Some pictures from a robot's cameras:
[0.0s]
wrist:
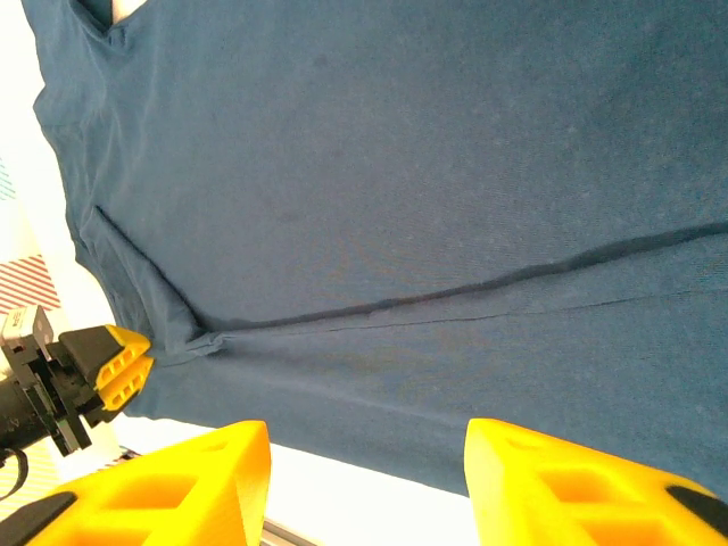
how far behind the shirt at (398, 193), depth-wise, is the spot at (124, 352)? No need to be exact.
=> 17 centimetres behind.
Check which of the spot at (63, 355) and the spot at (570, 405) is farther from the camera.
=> Looks like the spot at (63, 355).
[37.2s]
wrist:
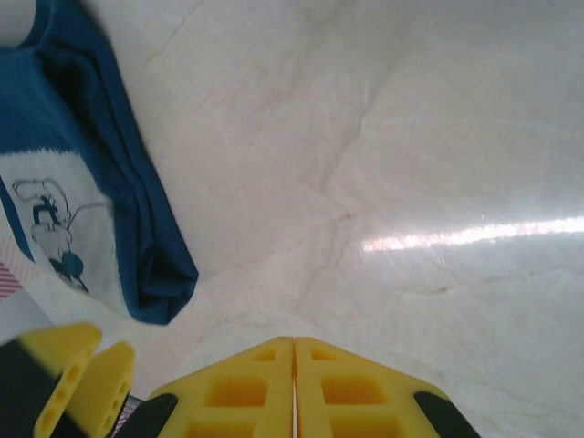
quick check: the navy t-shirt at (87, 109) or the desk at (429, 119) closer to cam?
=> The desk.
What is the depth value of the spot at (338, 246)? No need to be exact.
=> About 18 centimetres.
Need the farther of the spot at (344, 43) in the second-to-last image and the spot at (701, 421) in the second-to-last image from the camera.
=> I'd go with the spot at (344, 43) in the second-to-last image.
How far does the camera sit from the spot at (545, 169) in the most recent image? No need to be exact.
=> Close to 12 centimetres.
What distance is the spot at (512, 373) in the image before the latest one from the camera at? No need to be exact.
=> 20 centimetres, roughly.
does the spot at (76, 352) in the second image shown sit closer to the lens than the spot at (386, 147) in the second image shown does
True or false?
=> False
